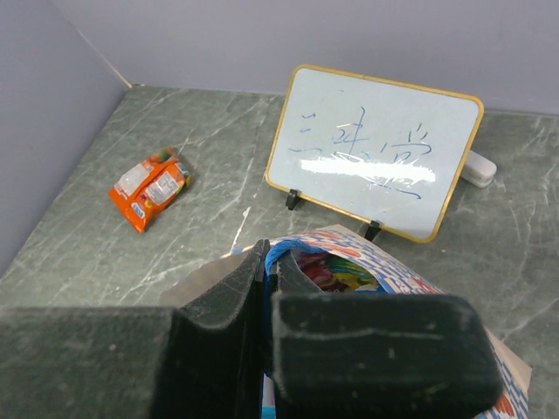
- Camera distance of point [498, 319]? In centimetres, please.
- Point [498, 319] sits about 44.5 cm away.
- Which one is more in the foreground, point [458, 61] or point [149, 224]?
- The nearer one is point [458, 61].
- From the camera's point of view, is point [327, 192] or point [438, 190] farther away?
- Looks like point [327, 192].
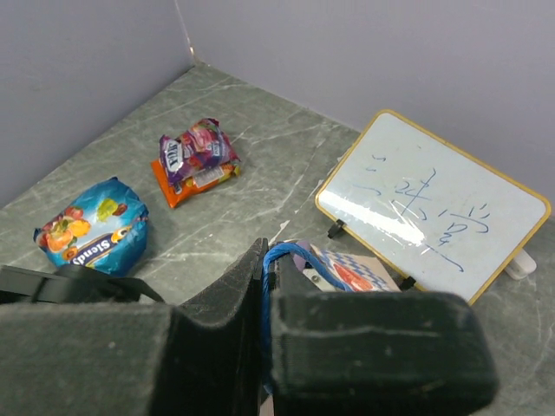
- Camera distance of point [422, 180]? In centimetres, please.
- Point [422, 180] sits about 54.6 cm away.
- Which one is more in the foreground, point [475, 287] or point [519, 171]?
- The nearer one is point [475, 287].
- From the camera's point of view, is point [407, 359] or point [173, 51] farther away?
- Looks like point [173, 51].
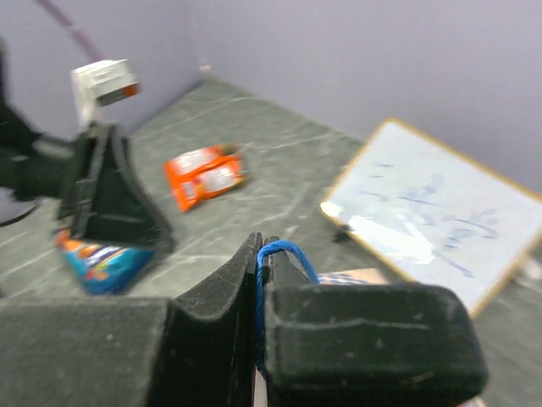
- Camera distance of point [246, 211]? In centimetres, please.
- Point [246, 211] sits about 66.6 cm away.
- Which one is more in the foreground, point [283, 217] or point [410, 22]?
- The nearer one is point [410, 22].
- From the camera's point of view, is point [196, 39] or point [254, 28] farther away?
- Looks like point [196, 39].
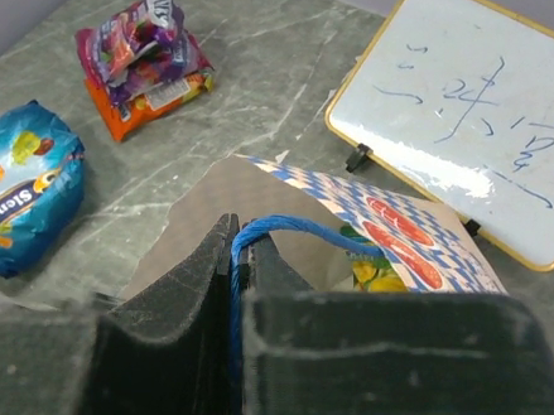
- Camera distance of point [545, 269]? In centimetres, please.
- Point [545, 269] sits about 49.9 cm away.
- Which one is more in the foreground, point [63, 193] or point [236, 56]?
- The nearer one is point [63, 193].
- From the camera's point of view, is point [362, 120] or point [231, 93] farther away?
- Looks like point [231, 93].
